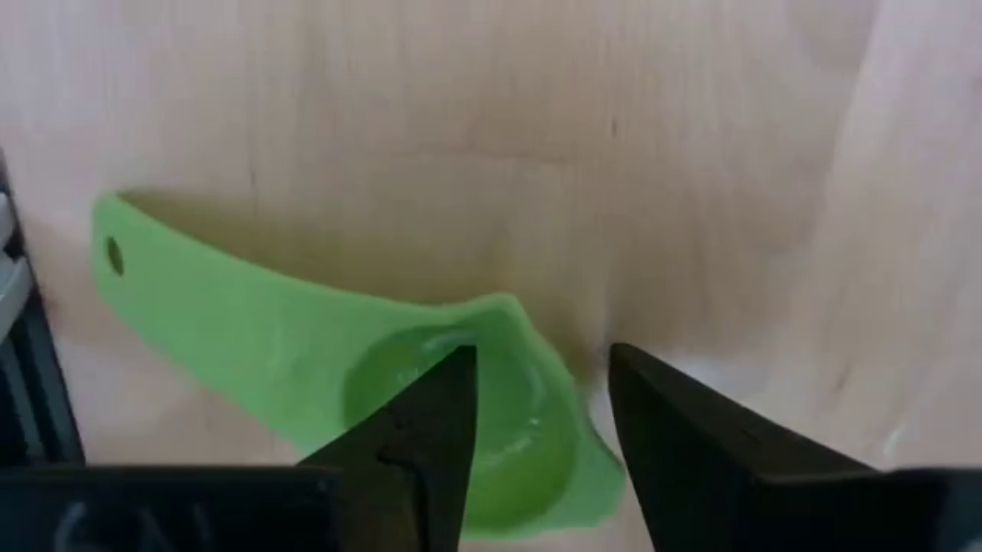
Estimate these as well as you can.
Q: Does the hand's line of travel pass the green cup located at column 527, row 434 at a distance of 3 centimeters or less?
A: yes
